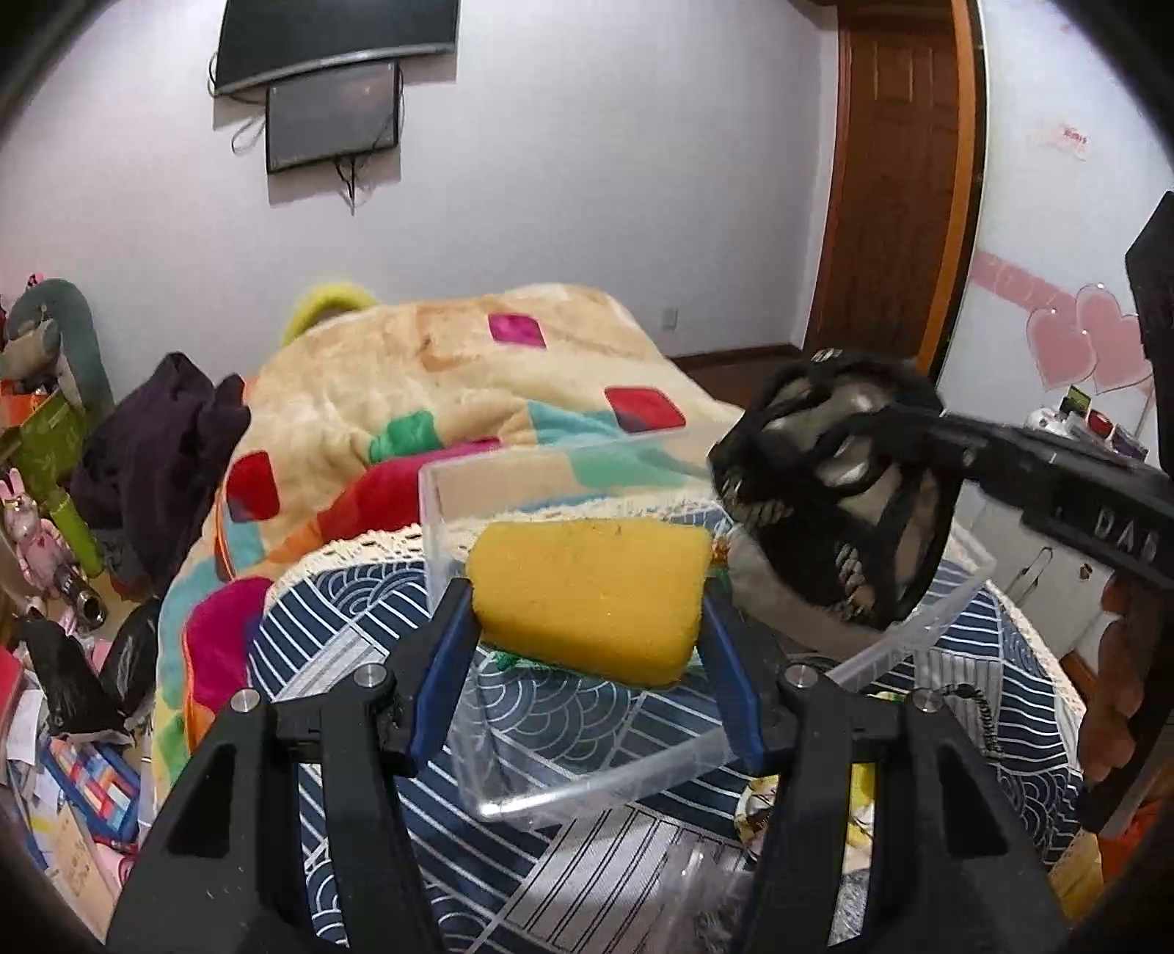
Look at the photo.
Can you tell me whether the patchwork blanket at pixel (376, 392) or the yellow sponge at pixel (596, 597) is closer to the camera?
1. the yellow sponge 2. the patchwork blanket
1
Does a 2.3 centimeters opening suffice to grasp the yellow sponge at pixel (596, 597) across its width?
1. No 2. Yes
1
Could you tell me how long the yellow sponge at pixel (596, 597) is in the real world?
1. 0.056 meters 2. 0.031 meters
1
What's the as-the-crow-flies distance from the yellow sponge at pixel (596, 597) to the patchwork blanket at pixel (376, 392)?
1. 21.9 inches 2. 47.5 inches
1
